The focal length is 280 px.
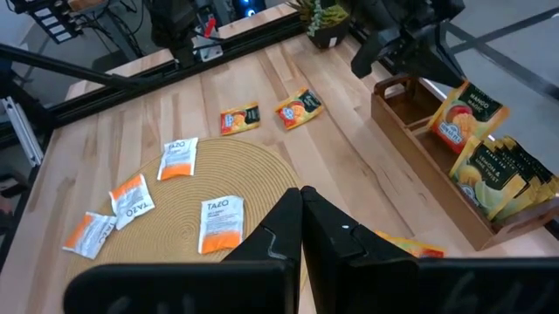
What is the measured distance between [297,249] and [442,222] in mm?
338

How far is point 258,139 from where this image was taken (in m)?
0.49

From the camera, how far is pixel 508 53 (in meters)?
1.61

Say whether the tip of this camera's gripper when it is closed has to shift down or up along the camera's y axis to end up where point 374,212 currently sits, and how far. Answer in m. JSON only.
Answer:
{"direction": "down", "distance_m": 0.055}

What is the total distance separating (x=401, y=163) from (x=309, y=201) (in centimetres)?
34.6

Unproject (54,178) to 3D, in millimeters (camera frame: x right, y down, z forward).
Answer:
(-443, 47, 557)

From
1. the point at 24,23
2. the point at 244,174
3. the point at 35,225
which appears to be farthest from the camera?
the point at 24,23

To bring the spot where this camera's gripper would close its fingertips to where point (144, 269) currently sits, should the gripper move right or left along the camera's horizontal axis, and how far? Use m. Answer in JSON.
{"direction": "left", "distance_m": 0.027}

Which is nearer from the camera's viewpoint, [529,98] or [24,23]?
[529,98]

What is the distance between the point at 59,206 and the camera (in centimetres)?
50.5

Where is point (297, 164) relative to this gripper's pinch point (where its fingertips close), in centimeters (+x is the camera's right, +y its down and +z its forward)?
(1.9, -0.4, 33.0)

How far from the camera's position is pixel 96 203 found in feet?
1.60

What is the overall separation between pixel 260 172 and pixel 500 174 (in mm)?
297

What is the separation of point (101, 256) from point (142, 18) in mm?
1452

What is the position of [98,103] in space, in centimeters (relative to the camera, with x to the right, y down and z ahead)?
(-42.5, -12.1, 66.6)

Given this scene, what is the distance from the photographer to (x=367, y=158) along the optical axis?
1.366 ft

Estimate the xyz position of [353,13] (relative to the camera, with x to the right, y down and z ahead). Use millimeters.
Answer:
(95, -179, 359)

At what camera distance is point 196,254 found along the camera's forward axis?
1.257 ft

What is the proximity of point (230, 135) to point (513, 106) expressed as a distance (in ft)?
5.04

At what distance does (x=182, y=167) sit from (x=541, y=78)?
1.84m

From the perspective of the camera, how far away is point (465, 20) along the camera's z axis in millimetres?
1893

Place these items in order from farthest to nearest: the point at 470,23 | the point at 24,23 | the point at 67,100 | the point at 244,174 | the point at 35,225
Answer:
the point at 24,23, the point at 470,23, the point at 67,100, the point at 35,225, the point at 244,174

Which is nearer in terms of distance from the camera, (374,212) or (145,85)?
(374,212)

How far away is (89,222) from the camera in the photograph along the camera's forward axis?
0.46 metres

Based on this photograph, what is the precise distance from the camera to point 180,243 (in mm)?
399

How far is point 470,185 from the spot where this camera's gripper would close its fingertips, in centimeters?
27.1

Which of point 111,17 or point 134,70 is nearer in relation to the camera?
point 134,70
